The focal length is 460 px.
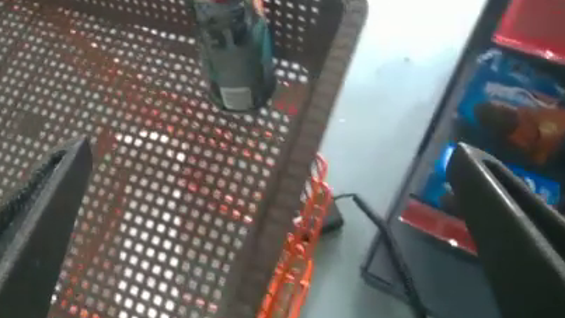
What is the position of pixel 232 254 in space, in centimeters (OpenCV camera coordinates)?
(-4.1, 7.7, 36.6)

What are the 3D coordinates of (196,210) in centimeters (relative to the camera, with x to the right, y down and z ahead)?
(-7.2, 4.4, 37.9)

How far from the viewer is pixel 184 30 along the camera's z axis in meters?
0.44

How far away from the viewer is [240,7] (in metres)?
0.30

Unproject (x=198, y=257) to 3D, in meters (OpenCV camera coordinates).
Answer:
(-0.069, 0.080, 0.365)

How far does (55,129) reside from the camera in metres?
0.41

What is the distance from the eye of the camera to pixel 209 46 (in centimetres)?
32.3

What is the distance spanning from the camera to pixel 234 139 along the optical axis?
1.315ft

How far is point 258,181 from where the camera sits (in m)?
0.39

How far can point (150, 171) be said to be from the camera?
1.293ft

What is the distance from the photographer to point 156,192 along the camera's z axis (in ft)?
1.27

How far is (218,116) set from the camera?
1.338ft
